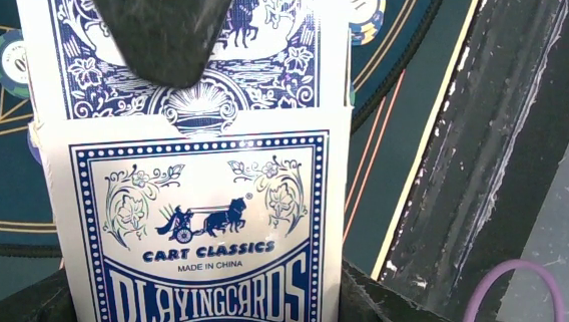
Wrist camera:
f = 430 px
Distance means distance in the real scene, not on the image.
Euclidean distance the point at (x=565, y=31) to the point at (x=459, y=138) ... 11.3 cm.
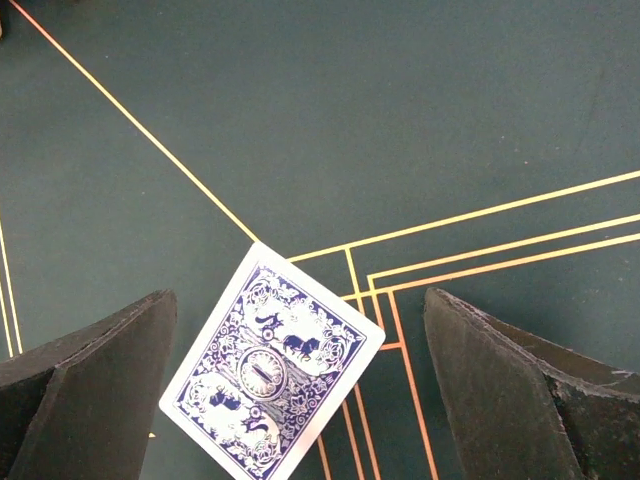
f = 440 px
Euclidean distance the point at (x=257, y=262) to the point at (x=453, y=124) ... 8.9 cm.
